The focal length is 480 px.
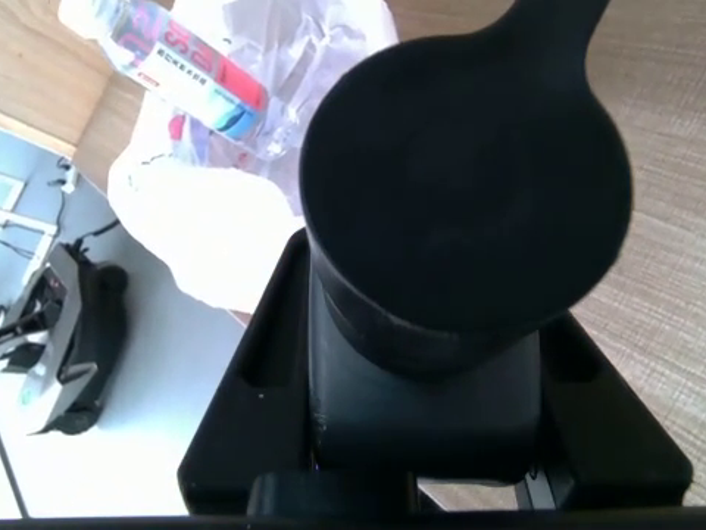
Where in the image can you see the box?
(458,192)

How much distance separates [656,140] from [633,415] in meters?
0.233

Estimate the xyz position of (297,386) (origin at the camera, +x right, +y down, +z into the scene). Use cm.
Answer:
(-1.0, 2.1, 8.1)

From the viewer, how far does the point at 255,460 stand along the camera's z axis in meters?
0.071

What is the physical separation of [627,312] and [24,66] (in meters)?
0.745

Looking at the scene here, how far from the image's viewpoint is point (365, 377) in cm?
7.3

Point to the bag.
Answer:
(253, 175)

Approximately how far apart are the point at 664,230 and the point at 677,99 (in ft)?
0.234

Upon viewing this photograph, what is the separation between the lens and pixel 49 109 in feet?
2.163

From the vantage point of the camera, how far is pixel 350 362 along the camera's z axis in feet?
0.240

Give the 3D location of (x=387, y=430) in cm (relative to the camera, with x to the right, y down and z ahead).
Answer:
(0.5, 2.5, 7.2)

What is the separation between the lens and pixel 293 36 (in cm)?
46.5

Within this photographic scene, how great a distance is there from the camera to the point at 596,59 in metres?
0.284

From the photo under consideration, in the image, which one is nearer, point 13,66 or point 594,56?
point 594,56

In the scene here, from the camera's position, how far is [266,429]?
75mm

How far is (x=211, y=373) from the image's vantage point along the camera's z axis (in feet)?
4.999

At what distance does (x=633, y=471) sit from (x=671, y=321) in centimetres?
20.8

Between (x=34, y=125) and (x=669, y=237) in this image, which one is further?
(x=34, y=125)

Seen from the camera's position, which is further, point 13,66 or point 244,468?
point 13,66
